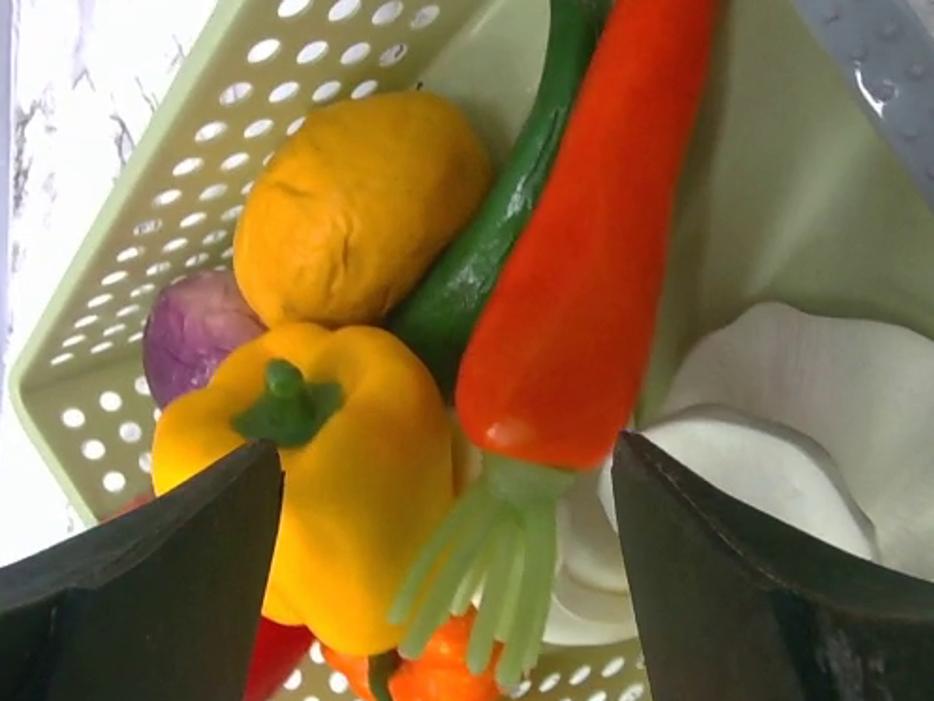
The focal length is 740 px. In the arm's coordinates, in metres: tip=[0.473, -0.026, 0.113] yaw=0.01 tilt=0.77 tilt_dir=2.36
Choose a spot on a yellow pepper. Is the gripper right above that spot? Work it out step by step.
Yellow pepper: pixel (346, 401)
Spot straight below the gripper: (491, 423)
Gap right in the picture ≈ -0.038 m
Gap up in the picture ≈ -0.002 m
Picture right, in the arm's axes = (cos(yaw), sin(yaw)) = (cos(0.01), sin(0.01)) = (1.000, 0.010)
Picture up, in the arm's axes = (-sin(yaw), cos(yaw)) = (-0.010, 1.000)
Move = gap right * picture right + gap up * picture up = -0.038 * (1.000, 0.010) + (-0.002) * (-0.010, 1.000) = (-0.038, -0.002) m
Goal = tip + move = (0.473, -0.026) + (-0.038, -0.002) = (0.435, -0.028) m
Distance to move = sqrt((-0.038)^2 + (-0.002)^2) = 0.038 m
Lined up (within 0.02 m)? 0.038 >= 0.02, so no
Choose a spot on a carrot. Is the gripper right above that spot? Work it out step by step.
Carrot: pixel (555, 358)
Spot straight below the gripper: (491, 423)
Gap right in the picture ≈ 0.010 m
Gap up in the picture ≈ 0.015 m
Picture right, in the arm's axes = (cos(yaw), sin(yaw)) = (cos(0.01), sin(0.01)) = (1.000, 0.010)
Picture up, in the arm's axes = (-sin(yaw), cos(yaw)) = (-0.010, 1.000)
Move = gap right * picture right + gap up * picture up = 0.010 * (1.000, 0.010) + 0.015 * (-0.010, 1.000) = (0.010, 0.015) m
Goal = tip + move = (0.473, -0.026) + (0.010, 0.015) = (0.483, -0.011) m
Distance to move = sqrt(0.010^2 + 0.015^2) = 0.018 m
Lined up (within 0.02 m)? 0.018 < 0.02, so yes
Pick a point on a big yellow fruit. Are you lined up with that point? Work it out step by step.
Big yellow fruit: pixel (359, 202)
Spot straight below the gripper: (491, 423)
Gap right in the picture ≈ -0.049 m
Gap up in the picture ≈ 0.043 m
Picture right, in the arm's axes = (cos(yaw), sin(yaw)) = (cos(0.01), sin(0.01)) = (1.000, 0.010)
Picture up, in the arm's axes = (-sin(yaw), cos(yaw)) = (-0.010, 1.000)
Move = gap right * picture right + gap up * picture up = -0.049 * (1.000, 0.010) + 0.043 * (-0.010, 1.000) = (-0.049, 0.043) m
Goal = tip + move = (0.473, -0.026) + (-0.049, 0.043) = (0.424, 0.017) m
Distance to move = sqrt((-0.049)^2 + 0.043^2) = 0.065 m
Lined up (within 0.02 m)? 0.065 >= 0.02, so no
